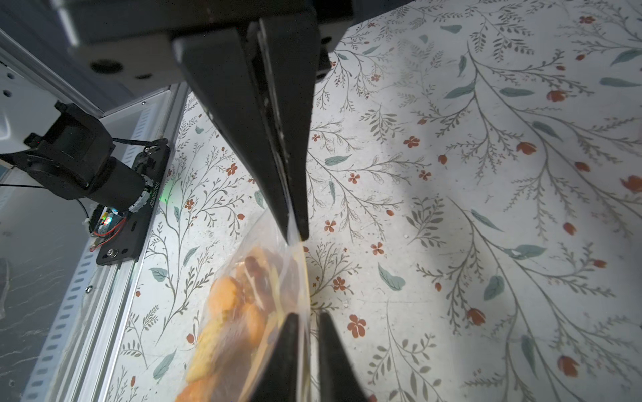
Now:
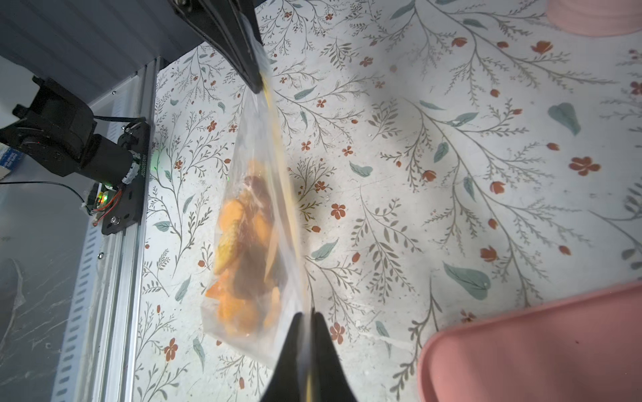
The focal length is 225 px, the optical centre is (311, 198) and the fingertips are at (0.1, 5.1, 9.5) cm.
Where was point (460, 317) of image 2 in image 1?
out of view
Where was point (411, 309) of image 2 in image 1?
out of view
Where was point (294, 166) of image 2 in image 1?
[313, 248]
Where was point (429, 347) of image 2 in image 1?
out of view
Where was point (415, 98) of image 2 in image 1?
[466, 205]
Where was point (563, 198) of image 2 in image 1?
out of view
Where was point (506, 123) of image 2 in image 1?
[583, 275]
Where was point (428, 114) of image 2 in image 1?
[481, 231]
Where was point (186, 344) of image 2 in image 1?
out of view
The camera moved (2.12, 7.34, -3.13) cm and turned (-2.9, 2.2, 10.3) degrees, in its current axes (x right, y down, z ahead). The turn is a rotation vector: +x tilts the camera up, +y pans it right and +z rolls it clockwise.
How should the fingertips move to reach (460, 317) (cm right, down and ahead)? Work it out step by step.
In image 1: out of view, so can't triangulate
Depth ~ 16.9 cm
Right of the camera ~ 11.3 cm
Down from the camera ~ 8.4 cm
From the fingertips = (right, down, depth) - fingertips = (11.3, 8.4, 16.9) - (0.1, 5.1, 9.5) = (11.2, 3.3, 7.4) cm
If I closed now, would that point be between the fingertips? no
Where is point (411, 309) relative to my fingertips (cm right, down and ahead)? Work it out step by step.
In image 1: out of view, so can't triangulate
Depth ~ 18.2 cm
Right of the camera ~ 8.1 cm
Down from the camera ~ 8.4 cm
From the fingertips = (right, down, depth) - fingertips = (8.1, 8.4, 18.2) - (0.1, 5.1, 9.5) = (8.0, 3.3, 8.7) cm
If I closed now, would that point be between the fingertips? no
